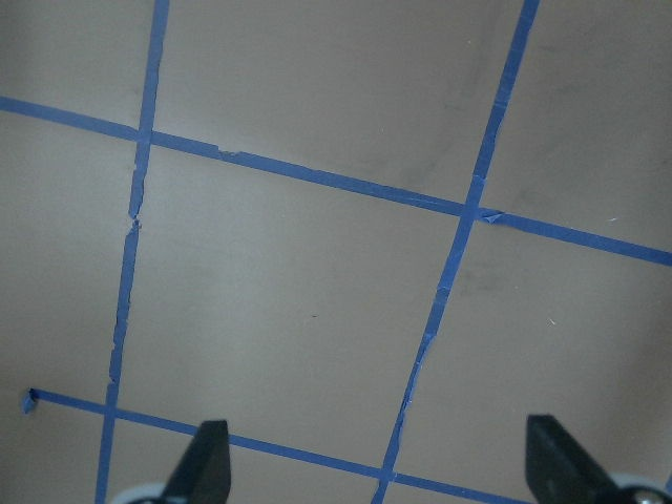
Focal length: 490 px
[INFO] the surface at [198, 453] or the surface at [370, 236] farther away: the surface at [370, 236]
[INFO] the surface at [322, 302] camera distance: 38.2 cm
[INFO] measured depth of the surface at [408, 76]: 33.5 cm
[INFO] range the surface at [644, 192] to the surface at [408, 76]: 18.8 cm
